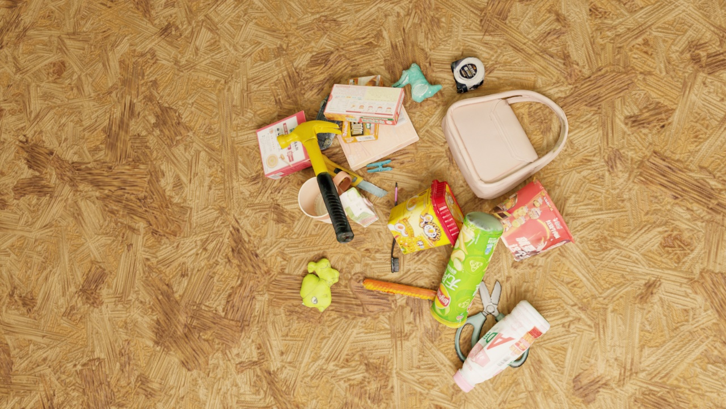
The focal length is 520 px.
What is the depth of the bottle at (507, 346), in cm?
94.9
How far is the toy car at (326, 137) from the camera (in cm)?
114.0
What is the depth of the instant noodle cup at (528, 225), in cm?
96.0
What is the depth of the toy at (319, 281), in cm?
108.4
